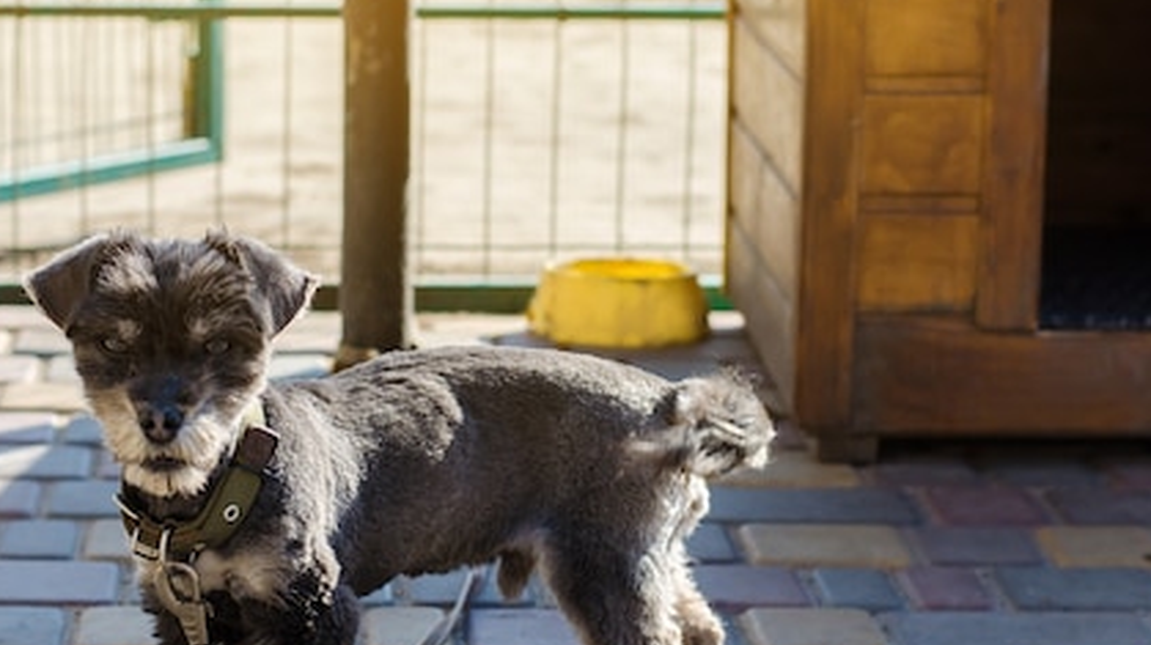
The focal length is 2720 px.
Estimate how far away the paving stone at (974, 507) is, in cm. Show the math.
Endpoints: (922, 503), (1039, 503)
Physical size ≈ 28.0 cm
Apparent size = 1039 − 922 = 117 px
Distance from the camera = focal length × physical size ÷ apparent size = 2720 × 28.0 ÷ 117 = 650.9 cm
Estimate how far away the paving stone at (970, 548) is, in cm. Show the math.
Endpoints: (920, 545), (1037, 546)
Physical size ≈ 26.7 cm
Apparent size = √((1037 − 920)² + (546 − 545)²) = 117 px
Distance from the camera = focal length × physical size ÷ apparent size = 2720 × 26.7 ÷ 117 = 620.7 cm
